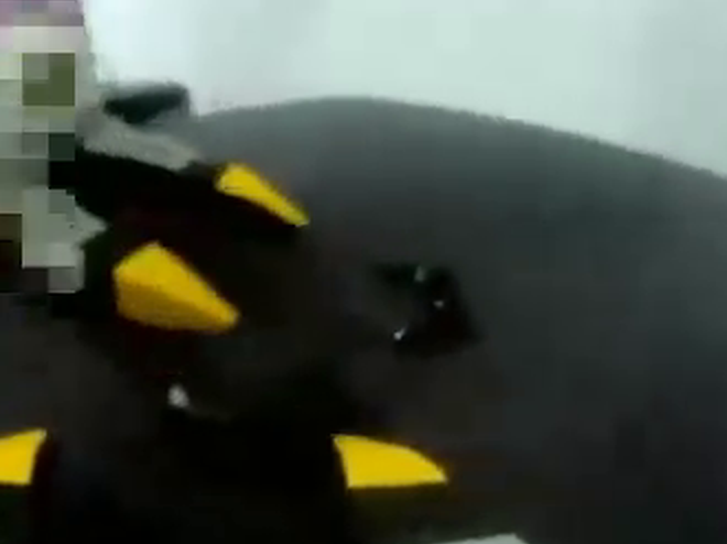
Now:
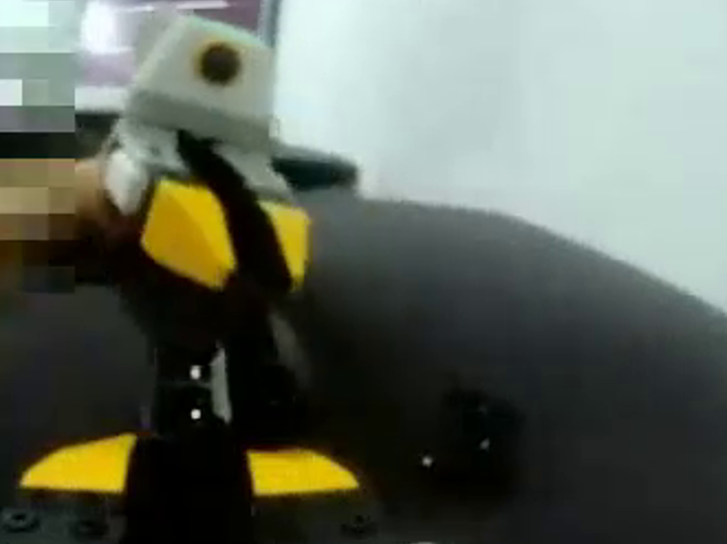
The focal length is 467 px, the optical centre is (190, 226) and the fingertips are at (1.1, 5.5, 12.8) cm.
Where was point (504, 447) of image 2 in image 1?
[452, 300]
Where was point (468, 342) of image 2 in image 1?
[370, 219]
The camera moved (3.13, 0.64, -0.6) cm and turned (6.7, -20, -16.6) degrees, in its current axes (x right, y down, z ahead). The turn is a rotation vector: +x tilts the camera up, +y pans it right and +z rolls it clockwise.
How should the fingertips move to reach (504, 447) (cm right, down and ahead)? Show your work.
Match in image 1: (452, 300)
Lens distortion: too large to triangulate
Depth by eye ~ 13.4 cm
Right of the camera ~ 12.0 cm
Down from the camera ~ 8.5 cm
Offset = (right, down, depth) - fingertips = (12.0, 8.5, 13.4) - (1.1, 5.5, 12.8) = (10.9, 3.0, 0.6) cm
Between the fingers? no
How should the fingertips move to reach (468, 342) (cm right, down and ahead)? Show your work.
Match in image 1: (370, 219)
Lens distortion: too large to triangulate
Depth by eye ~ 22.4 cm
Right of the camera ~ 15.7 cm
Down from the camera ~ 6.5 cm
Offset = (right, down, depth) - fingertips = (15.7, 6.5, 22.4) - (1.1, 5.5, 12.8) = (14.6, 1.0, 9.6) cm
Between the fingers? no
